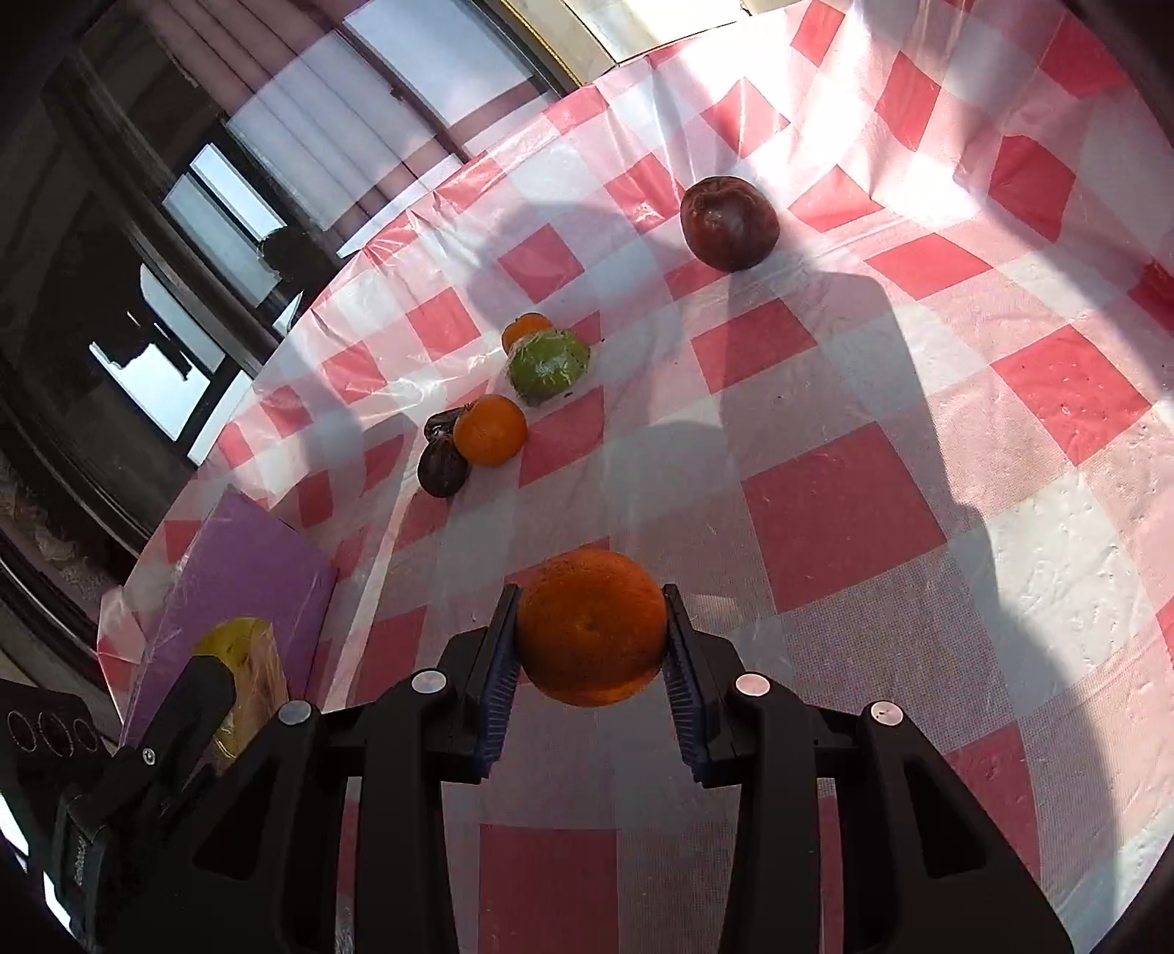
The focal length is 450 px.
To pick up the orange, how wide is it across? 0.034 meters.
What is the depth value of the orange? 0.095 meters.
